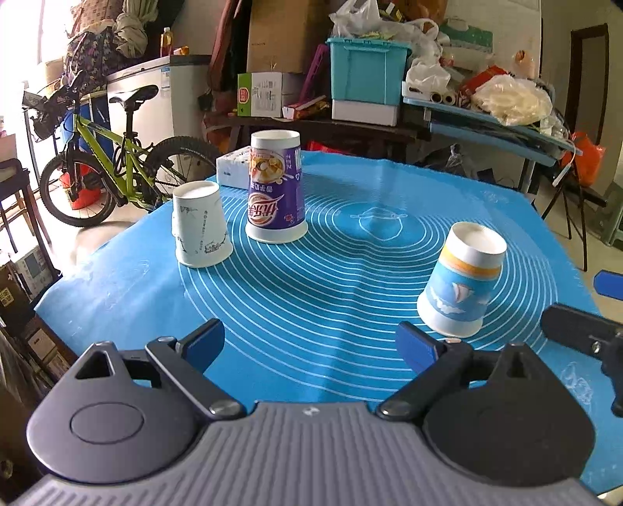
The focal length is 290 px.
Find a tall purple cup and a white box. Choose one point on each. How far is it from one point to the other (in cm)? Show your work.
Tall purple cup: pixel (275, 186), depth ≈ 31.4 cm
White box: pixel (232, 167), depth ≈ 47.4 cm
Offset in the image plane ≈ 12.2 cm
Depth offset = 47.4 - 31.4 = 16.0 cm
Distance = √(offset in the image plane² + depth offset²) = √(12.2² + 16.0²) = 20.1 cm
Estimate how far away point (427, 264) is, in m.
0.322
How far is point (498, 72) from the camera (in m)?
0.800
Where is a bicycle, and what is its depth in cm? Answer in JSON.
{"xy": [117, 164], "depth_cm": 85.1}
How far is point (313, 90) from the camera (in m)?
1.112
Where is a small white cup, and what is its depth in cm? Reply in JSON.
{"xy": [200, 226], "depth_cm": 28.1}
